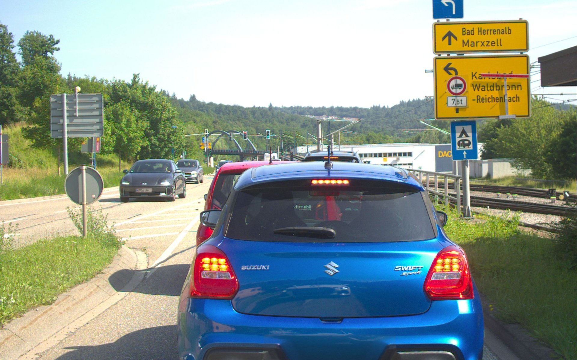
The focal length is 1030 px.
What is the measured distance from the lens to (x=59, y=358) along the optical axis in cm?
787

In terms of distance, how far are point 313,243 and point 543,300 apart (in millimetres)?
4625

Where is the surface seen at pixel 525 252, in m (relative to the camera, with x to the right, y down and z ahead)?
(3.05, 0.97, 13.17)

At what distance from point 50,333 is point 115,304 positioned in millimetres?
1962

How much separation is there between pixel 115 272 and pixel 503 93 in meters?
9.68

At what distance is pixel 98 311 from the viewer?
10.1 meters

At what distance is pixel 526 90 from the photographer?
63.4 feet

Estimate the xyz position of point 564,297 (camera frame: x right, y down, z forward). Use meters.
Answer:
(2.61, 1.13, 9.65)

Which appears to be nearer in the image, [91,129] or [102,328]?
[102,328]

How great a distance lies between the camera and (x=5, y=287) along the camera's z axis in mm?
9198

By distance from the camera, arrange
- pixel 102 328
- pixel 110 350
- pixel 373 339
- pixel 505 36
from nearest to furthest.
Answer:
pixel 373 339, pixel 110 350, pixel 102 328, pixel 505 36

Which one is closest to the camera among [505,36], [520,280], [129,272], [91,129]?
[520,280]

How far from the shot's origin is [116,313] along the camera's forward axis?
395 inches

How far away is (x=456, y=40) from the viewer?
1940 cm

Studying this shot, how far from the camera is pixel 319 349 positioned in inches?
213

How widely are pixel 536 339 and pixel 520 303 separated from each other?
1.61 meters

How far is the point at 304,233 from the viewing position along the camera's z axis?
6.78 meters

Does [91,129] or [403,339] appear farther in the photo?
[91,129]

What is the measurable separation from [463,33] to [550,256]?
6.96m

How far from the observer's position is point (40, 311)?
29.9ft

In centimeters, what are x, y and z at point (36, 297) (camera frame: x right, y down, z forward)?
(-236, 114, 973)

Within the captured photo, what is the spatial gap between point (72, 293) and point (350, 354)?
556 centimetres

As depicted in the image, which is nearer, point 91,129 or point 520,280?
point 520,280
